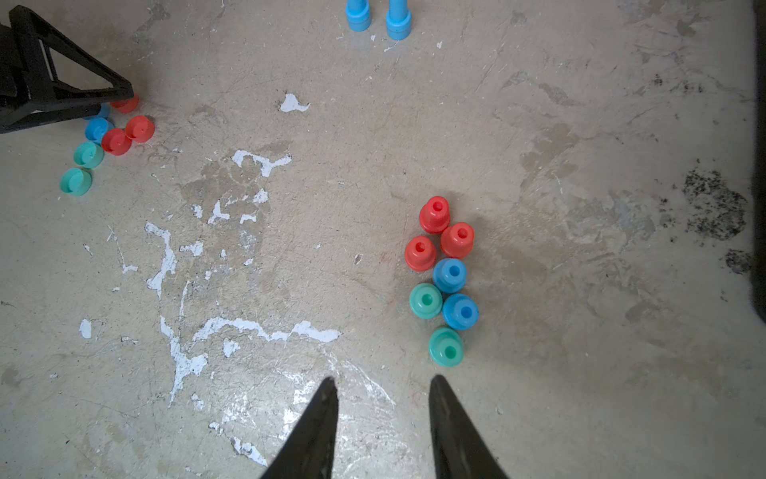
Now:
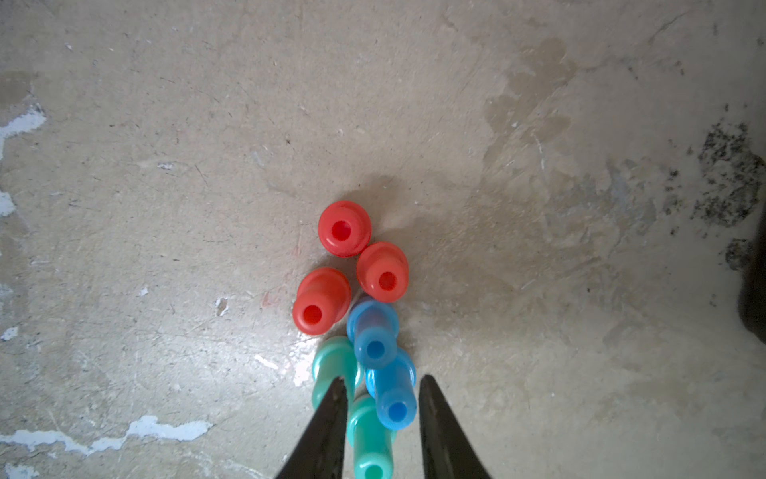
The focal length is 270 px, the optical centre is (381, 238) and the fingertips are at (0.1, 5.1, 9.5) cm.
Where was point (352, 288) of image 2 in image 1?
[437, 254]
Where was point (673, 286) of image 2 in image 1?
[681, 280]
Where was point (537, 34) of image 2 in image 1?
[551, 121]
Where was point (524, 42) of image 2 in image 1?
[542, 125]
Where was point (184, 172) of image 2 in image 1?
[349, 186]
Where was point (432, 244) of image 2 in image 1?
[488, 233]
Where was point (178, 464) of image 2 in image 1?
[316, 357]
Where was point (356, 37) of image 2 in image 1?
[444, 124]
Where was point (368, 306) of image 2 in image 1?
[447, 260]
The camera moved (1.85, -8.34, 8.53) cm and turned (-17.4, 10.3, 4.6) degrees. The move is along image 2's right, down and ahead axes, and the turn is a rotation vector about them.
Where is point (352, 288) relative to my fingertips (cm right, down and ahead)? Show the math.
In image 1: (437, 254)
Lens distortion: small
With the camera's turn undone = (437, 254) rotated by (17.4, -10.3, -4.6) degrees = (386, 168)
Shift in y = 168 - 288 = -120 px
Pixels from centre = 168 - 238 = -70 px
Depth = (focal length · move down - pixels from centre · move ahead) / shift = (270 · (-8.34) - (-70) · 8.53) / (-120) = (-2251.8 - (-597.1)) / (-120) = -1654.7 / (-120) = 13.8 cm
Right of the camera ≈ -1.5 cm
Down from the camera ≈ 2.4 cm
From the fingertips = (right, down, depth) - fingertips = (-1.5, 2.4, 13.8) - (0.1, 5.1, 9.5) = (-1.6, -2.7, 4.3) cm
Between the fingers? no
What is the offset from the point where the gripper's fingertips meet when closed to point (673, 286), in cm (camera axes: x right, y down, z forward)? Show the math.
In image 1: (681, 280)
Lens distortion: small
With the camera's turn undone = (681, 280) rotated by (17.4, -10.3, -4.6) degrees = (591, 178)
Shift in y = 178 - 286 = -108 px
Pixels from centre = 178 - 238 = -60 px
Depth = (focal length · move down - pixels from centre · move ahead) / shift = (270 · (-8.34) - (-60) · 8.53) / (-108) = (-2251.8 - (-511.8)) / (-108) = -1740 / (-108) = 16.1 cm
Right of the camera ≈ 17.5 cm
Down from the camera ≈ 2.7 cm
From the fingertips = (right, down, depth) - fingertips = (17.5, 2.7, 16.1) - (0.1, 5.1, 9.5) = (17.4, -2.4, 6.6) cm
Between the fingers? no
